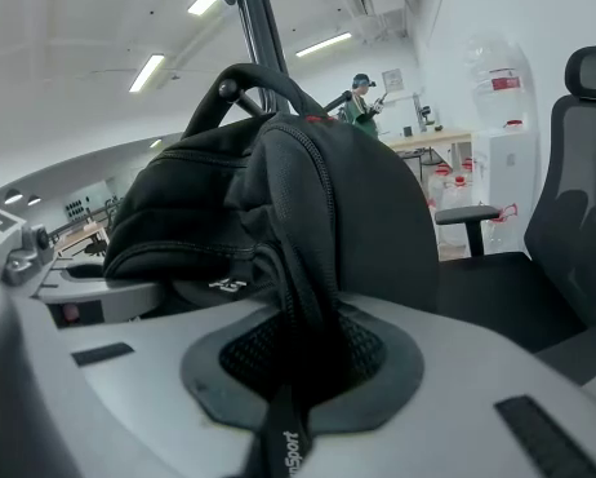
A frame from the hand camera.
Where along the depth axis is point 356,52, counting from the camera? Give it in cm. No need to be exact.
303 cm.

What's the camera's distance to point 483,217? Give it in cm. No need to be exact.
49 cm.

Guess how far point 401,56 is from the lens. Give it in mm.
2718 mm.

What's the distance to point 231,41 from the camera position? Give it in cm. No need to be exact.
247 cm.

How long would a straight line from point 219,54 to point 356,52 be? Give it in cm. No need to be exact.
310 cm.

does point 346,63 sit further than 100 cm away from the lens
Yep.

